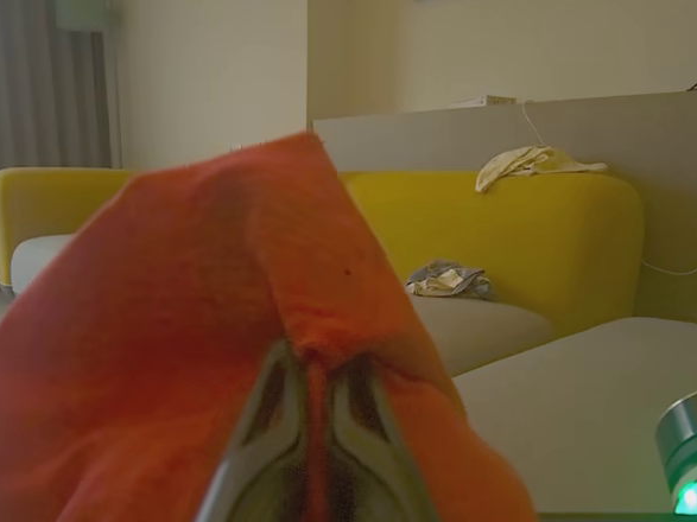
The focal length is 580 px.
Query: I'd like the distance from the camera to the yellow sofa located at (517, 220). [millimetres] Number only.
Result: 1481
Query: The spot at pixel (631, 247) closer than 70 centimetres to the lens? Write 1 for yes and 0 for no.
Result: 0
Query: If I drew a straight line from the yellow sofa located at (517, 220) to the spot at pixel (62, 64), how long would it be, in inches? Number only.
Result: 116.0
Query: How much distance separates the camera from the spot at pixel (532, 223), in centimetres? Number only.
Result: 145.4
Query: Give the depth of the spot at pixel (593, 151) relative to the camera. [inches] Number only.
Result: 63.0
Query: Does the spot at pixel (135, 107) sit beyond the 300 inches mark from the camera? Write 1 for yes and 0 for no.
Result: 0
